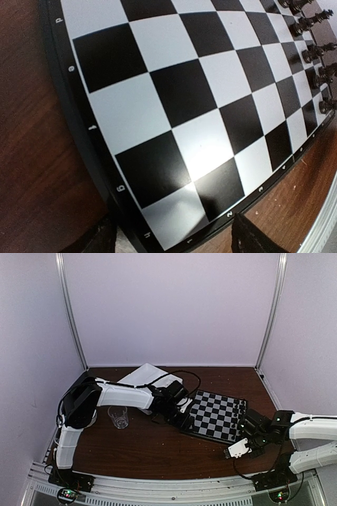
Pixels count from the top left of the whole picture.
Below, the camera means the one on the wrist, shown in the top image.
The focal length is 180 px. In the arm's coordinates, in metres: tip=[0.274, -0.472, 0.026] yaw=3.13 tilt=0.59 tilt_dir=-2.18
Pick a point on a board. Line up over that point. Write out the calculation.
Board: pixel (184, 95)
Where the gripper would land: (173, 222)
Error right in the picture: about 0.005 m
Error up in the picture: about 0.074 m
Picture right, in the arm's axes = (cos(yaw), sin(yaw)) = (cos(3.13), sin(3.13)) = (-1.000, 0.012)
Picture up, in the arm's axes = (-sin(yaw), cos(yaw)) = (-0.012, -1.000)
Move = error right * picture right + error up * picture up = 0.005 * (-1.000, 0.012) + 0.074 * (-0.012, -1.000) = (-0.006, -0.074) m
Target = tip + move = (0.274, -0.472) + (-0.006, -0.074) = (0.268, -0.546) m
Distance to move = sqrt((-0.006)^2 + (-0.074)^2) = 0.074 m
Lined up already (within 0.02 m)? 0.074 >= 0.02, so no
